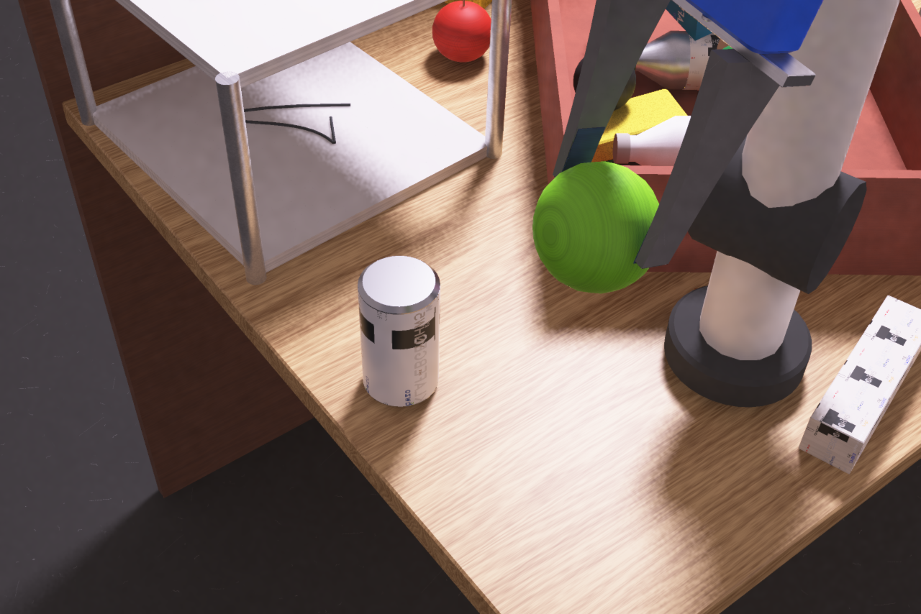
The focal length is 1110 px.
Tell me how far into the scene the box @ <864, 386> sits, measured from the camera. Answer in a sentence. Answer: The z-distance from the camera to the box @ <864, 386> is 92.6 cm.
Camera-to-can @ <399, 330> range? Answer in a sentence. Answer: The distance from the camera to the can @ <399, 330> is 88.0 cm.
Given pixel <657, 35> and pixel <703, 394>, return the one closer to the camera. Answer in a sentence. Answer: Out of pixel <657, 35> and pixel <703, 394>, closest to the camera is pixel <703, 394>.
